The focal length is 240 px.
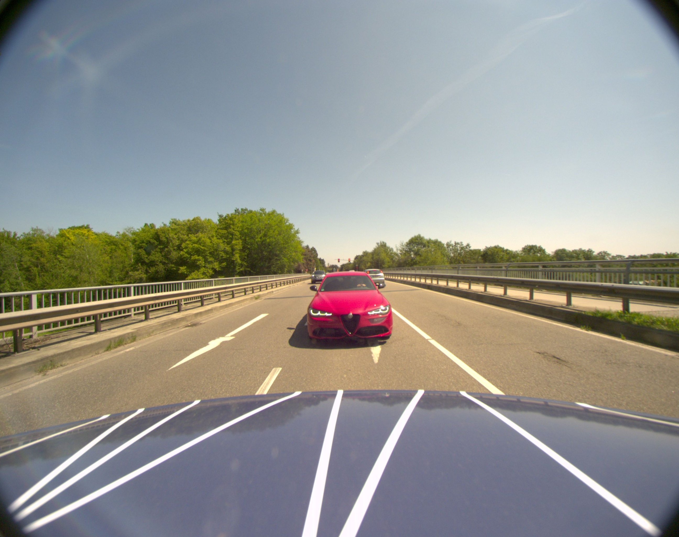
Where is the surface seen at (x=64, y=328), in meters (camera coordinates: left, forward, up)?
(5.25, 4.52, -1.09)

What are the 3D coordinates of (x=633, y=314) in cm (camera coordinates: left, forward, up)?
(-759, 618, -112)

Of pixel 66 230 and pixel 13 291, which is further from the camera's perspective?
pixel 66 230

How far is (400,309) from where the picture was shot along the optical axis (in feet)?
30.1

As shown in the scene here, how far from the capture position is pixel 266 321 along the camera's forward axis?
26.6 ft

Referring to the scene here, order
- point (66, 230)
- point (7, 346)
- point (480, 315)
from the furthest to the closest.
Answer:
point (66, 230) → point (480, 315) → point (7, 346)

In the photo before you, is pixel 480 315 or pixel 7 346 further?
pixel 480 315

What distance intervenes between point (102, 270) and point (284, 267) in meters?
27.6

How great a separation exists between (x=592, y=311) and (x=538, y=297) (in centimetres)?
306

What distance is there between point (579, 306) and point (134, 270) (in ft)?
159

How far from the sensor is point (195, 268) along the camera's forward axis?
34.8 m

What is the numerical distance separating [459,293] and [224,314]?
10.8 m

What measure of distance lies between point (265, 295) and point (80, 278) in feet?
119

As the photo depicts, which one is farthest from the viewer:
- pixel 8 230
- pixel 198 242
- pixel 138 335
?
pixel 8 230

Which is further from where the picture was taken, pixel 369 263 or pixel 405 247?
pixel 369 263

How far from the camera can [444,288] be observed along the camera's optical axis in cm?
1410

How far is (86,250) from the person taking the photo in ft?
114

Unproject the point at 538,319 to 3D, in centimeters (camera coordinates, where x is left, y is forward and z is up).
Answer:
(-567, 683, -138)

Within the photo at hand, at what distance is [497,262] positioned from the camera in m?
58.7

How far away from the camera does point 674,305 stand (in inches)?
171

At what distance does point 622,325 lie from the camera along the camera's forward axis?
5.08 m

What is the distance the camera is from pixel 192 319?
25.7 ft

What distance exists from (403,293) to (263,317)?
8915 mm
